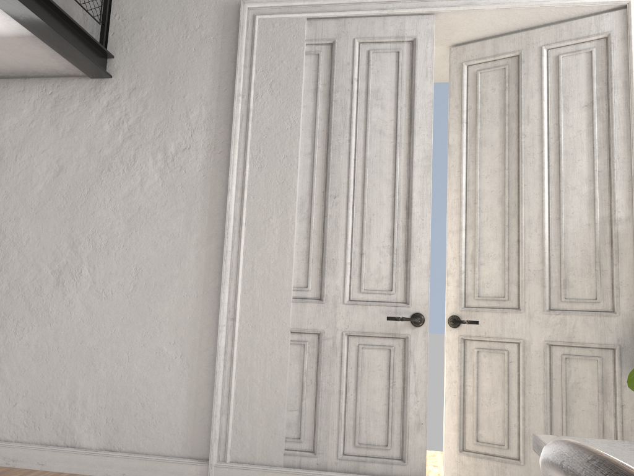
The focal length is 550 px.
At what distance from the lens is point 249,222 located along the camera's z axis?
10.8 feet

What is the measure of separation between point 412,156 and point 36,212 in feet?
7.86

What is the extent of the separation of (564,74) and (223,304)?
96.4 inches

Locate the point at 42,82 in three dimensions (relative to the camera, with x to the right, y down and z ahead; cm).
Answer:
(-183, -107, 365)

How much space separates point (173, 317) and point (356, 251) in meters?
1.16

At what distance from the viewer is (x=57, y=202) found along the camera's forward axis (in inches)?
138

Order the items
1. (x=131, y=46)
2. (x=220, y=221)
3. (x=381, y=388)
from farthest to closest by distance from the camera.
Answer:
1. (x=131, y=46)
2. (x=220, y=221)
3. (x=381, y=388)

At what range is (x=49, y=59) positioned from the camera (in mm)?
3364

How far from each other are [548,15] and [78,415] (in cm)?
370

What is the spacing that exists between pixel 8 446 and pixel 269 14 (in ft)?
10.1

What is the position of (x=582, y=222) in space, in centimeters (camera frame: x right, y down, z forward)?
(151, -11, 312)

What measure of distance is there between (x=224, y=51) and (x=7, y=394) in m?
2.52

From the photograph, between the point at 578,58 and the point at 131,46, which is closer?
the point at 578,58

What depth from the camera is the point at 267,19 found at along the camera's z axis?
346 centimetres

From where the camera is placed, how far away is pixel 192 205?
3.36 meters

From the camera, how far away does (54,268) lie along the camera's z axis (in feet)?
11.3

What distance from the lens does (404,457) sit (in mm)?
2999

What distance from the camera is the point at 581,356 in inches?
119

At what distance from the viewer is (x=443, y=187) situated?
42.3 meters

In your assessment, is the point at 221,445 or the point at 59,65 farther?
the point at 59,65

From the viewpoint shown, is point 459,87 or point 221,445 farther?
point 459,87

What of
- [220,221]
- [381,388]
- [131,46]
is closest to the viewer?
[381,388]

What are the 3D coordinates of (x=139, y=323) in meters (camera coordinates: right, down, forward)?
(-1.07, 0.49, 3.31)
